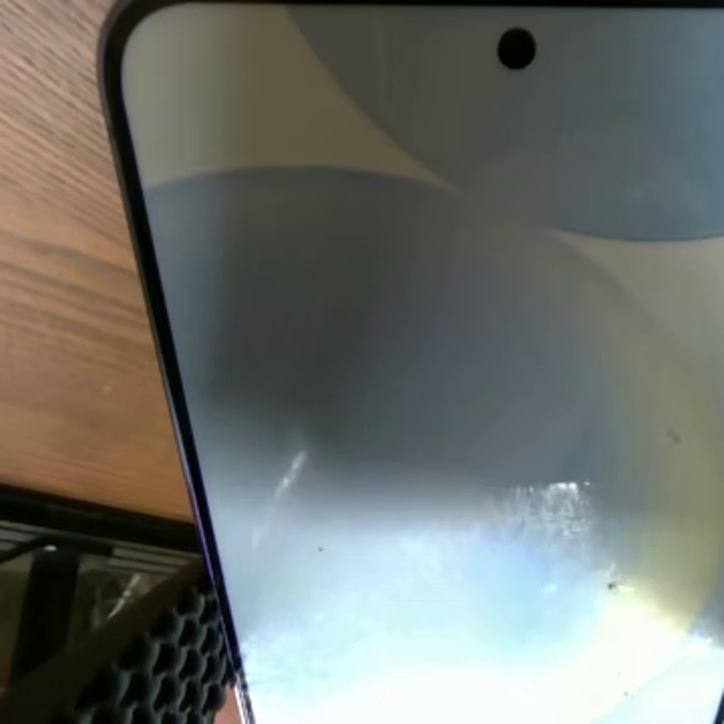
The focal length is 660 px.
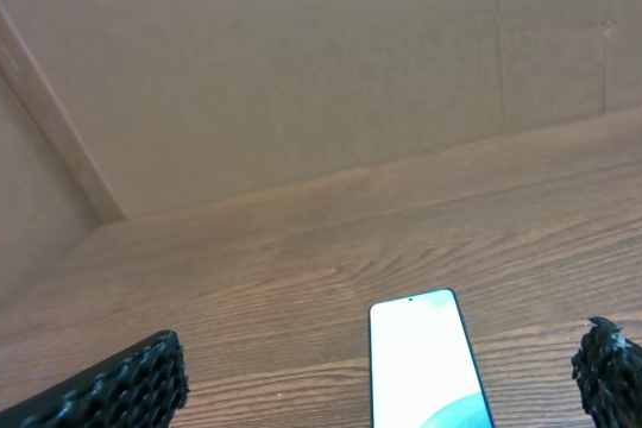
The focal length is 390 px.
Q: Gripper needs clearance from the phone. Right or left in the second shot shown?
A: Left.
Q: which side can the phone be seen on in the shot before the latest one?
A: Right.
